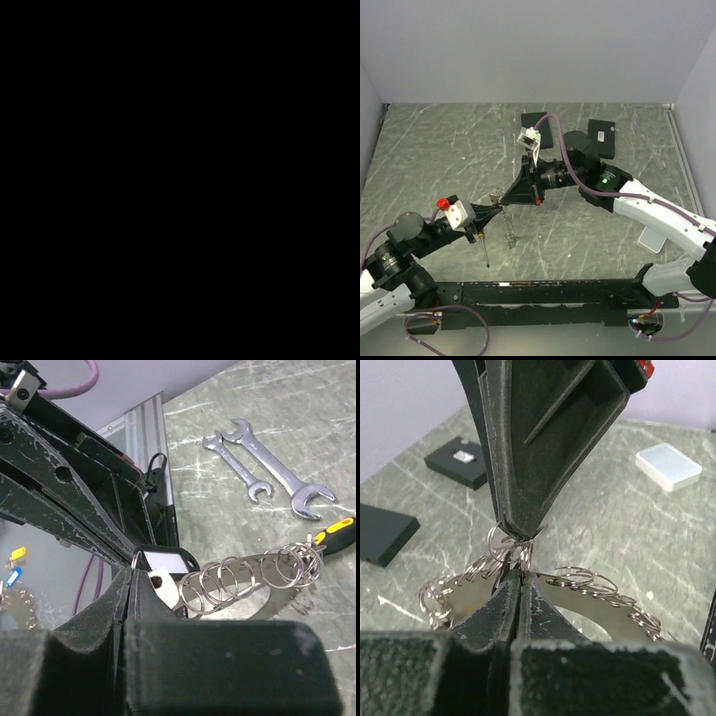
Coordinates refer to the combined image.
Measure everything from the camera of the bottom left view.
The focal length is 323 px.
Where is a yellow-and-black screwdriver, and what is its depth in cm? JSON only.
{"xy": [339, 533], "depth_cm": 35.2}
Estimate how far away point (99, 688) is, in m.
0.055
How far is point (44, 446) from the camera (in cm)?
16.1
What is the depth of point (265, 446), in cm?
48.1
